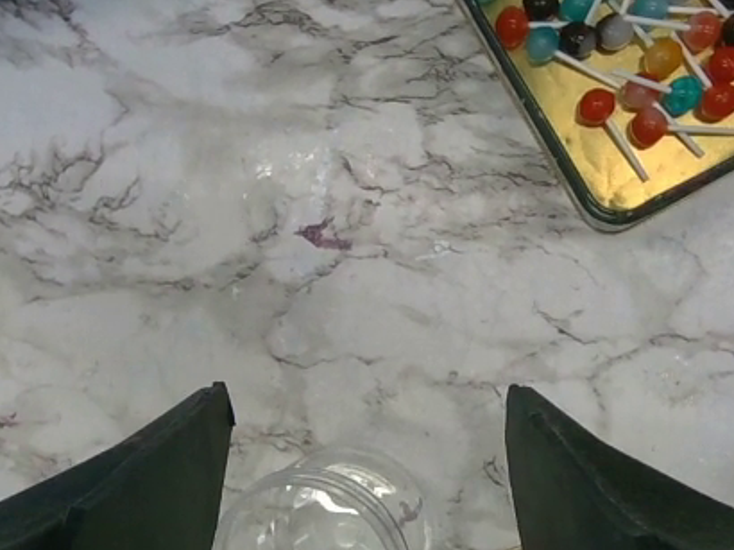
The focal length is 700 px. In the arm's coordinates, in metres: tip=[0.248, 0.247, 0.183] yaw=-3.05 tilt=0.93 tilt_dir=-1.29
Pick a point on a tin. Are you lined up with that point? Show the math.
Tin: pixel (595, 214)
Going straight down, the gripper lands at: (476, 369)
Offset right in the image ~ 0.051 m
Offset up in the image ~ 0.057 m
Image right, in the arm's axes = (cos(yaw), sin(yaw)) = (cos(-3.05), sin(-3.05)) = (-0.996, -0.091)
Image up, in the arm's axes = (-sin(yaw), cos(yaw)) = (0.091, -0.996)
Move = offset right * image right + offset up * image up = 0.051 * (-0.996, -0.091) + 0.057 * (0.091, -0.996) = (-0.046, -0.061) m
New position = tip + move = (0.248, 0.247) + (-0.046, -0.061) = (0.202, 0.186) m
Length of the move = sqrt((-0.046)**2 + (-0.061)**2) = 0.076 m
Lined up (within 0.02 m)? 0.076 >= 0.02, so no
